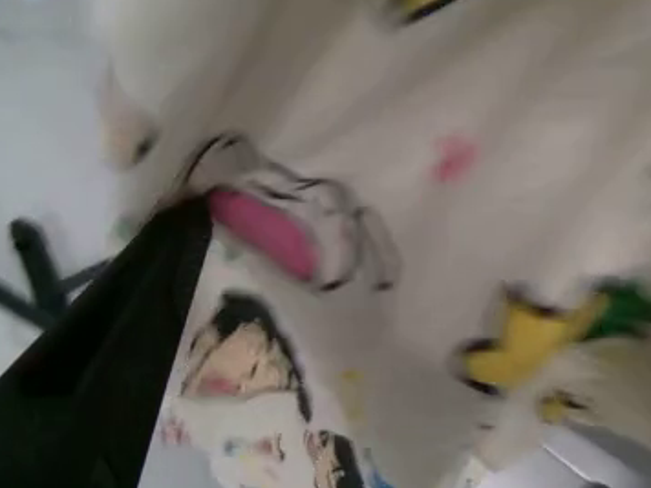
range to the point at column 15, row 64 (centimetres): 110.0
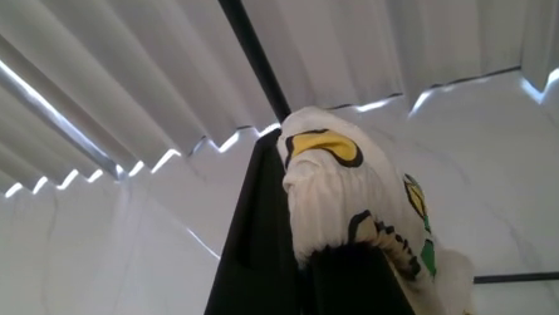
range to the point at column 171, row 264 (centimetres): 148.9
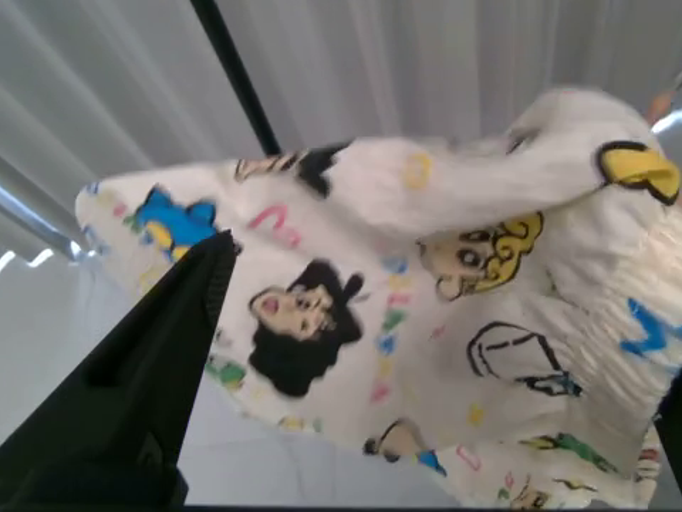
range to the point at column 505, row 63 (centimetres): 129.5
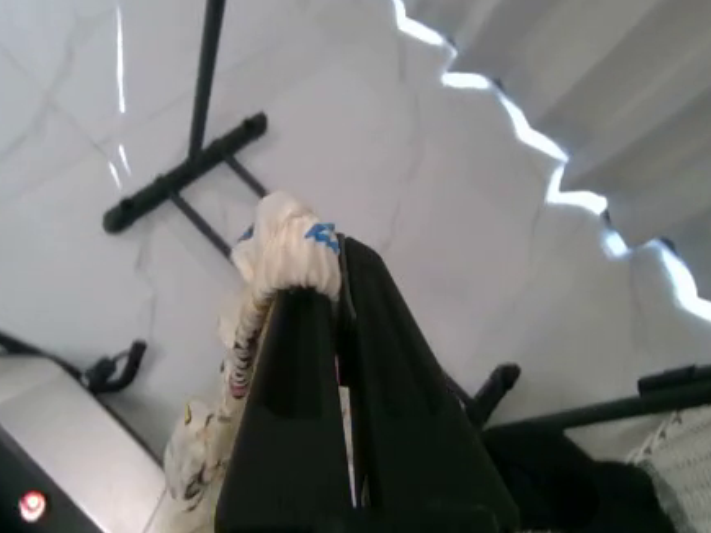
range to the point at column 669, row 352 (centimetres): 129.8
